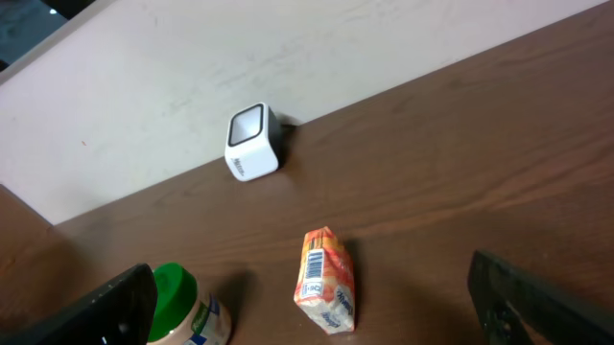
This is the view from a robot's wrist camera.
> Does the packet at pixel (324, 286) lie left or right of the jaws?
right
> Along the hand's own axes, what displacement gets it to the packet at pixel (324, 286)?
right 0.6 in, then down 3.9 in, then forward 3.9 in
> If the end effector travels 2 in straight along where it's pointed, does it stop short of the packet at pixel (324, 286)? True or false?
true
